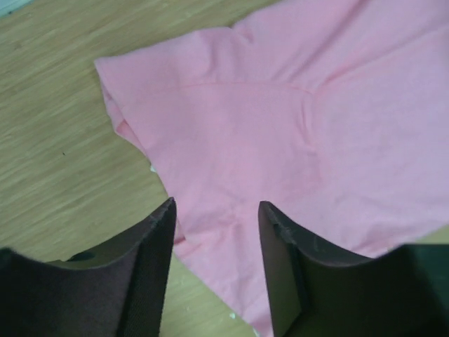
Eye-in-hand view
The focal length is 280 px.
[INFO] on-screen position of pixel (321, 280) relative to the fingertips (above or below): Below.
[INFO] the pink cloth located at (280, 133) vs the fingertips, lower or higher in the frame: Higher.
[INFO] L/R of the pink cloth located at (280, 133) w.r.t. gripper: Right.
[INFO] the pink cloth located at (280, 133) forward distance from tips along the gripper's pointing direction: 16.0cm.
